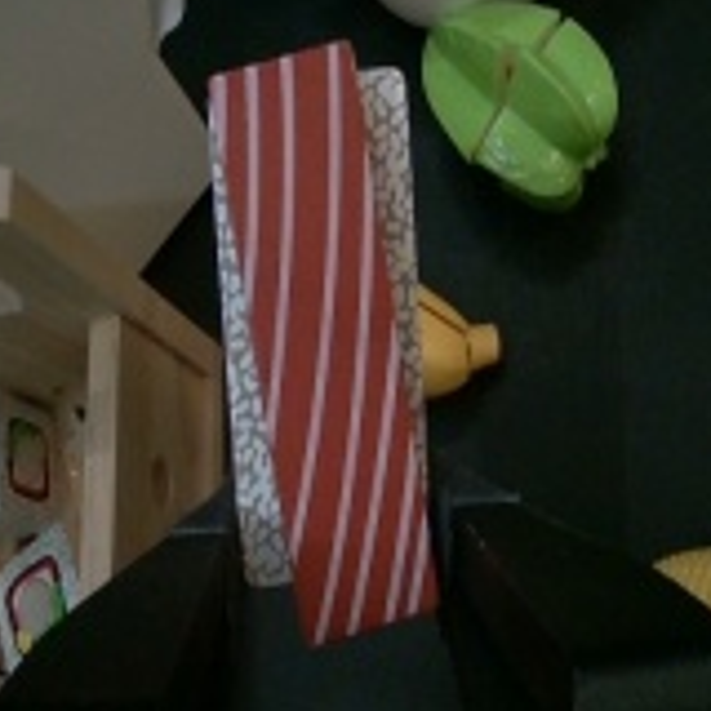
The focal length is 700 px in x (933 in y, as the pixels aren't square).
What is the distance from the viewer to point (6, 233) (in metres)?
0.177

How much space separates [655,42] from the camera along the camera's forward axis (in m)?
0.270

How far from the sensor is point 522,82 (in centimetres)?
24.3

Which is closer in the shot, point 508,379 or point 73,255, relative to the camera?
point 73,255

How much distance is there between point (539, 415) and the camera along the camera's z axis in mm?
252

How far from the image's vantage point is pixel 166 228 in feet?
0.995

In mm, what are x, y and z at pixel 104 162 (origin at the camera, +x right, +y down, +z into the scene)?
(-96, -55, 263)

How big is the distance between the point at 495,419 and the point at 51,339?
0.521 feet

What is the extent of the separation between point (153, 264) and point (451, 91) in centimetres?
14.2

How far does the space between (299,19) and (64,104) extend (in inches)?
4.71

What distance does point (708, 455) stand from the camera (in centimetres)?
23.4

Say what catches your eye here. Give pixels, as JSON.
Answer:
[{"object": "packet", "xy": [326, 331]}]

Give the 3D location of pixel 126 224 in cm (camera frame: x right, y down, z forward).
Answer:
(-9.5, -4.1, 28.6)

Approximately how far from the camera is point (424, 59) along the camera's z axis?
278 millimetres

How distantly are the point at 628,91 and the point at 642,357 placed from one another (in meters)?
0.078

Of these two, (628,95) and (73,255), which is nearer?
(73,255)

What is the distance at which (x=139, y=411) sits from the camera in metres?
0.229
